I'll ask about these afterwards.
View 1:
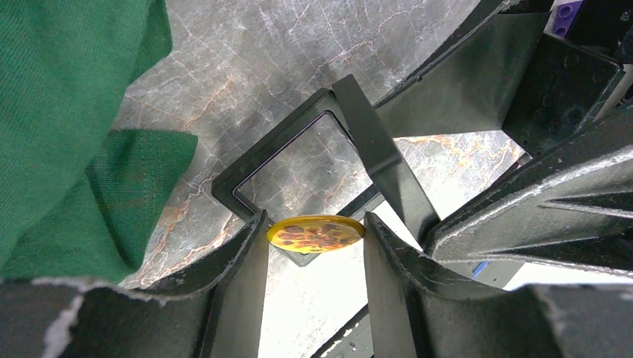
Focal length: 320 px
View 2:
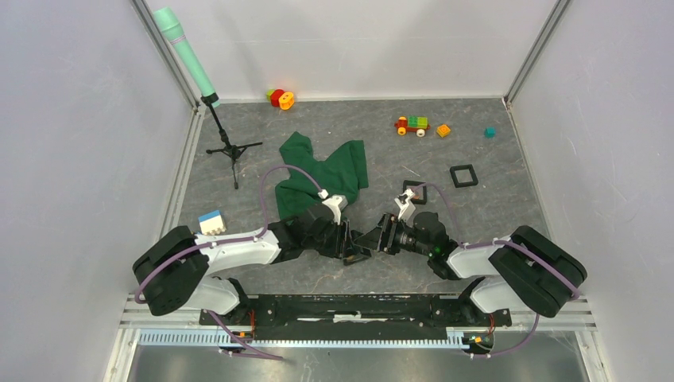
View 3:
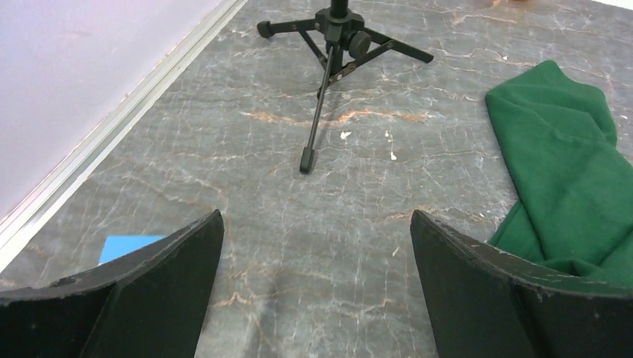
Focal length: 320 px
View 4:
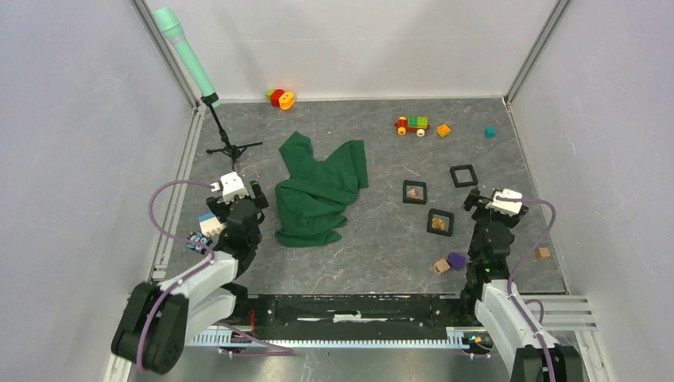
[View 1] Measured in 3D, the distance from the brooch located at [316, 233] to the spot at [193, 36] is 10 centimeters.
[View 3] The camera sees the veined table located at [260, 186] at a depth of 27 centimeters.
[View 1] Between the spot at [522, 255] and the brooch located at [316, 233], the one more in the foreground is the spot at [522, 255].
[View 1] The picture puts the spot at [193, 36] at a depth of 13 centimeters.
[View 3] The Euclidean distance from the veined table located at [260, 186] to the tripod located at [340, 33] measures 14 centimeters.
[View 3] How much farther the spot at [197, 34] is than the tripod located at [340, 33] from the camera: 11 centimeters.
